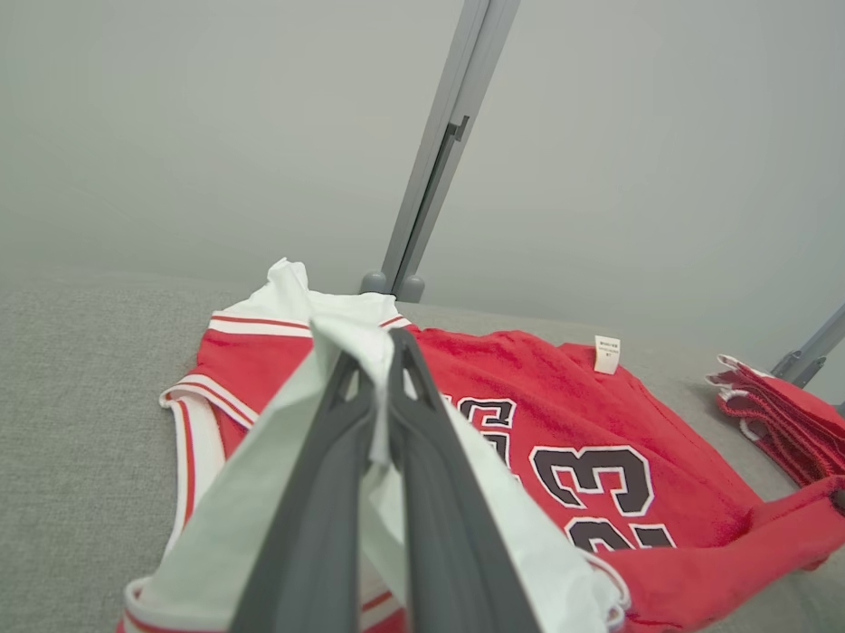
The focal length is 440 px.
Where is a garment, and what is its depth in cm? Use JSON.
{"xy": [820, 448], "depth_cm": 34.1}
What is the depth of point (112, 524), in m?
0.197
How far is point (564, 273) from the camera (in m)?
0.816
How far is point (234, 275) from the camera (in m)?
0.698
